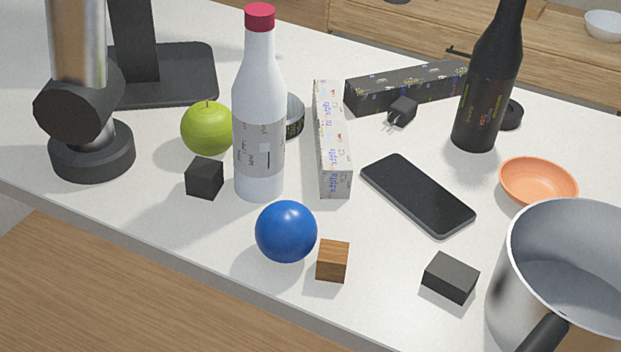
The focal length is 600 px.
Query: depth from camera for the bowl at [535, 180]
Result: Close to 0.768 metres.
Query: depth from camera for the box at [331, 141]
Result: Close to 0.735 metres.
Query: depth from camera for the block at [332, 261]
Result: Close to 0.612 metres.
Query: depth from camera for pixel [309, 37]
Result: Close to 1.021 metres.
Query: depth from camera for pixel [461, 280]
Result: Close to 0.613 metres.
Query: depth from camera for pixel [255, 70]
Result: Close to 0.608 metres.
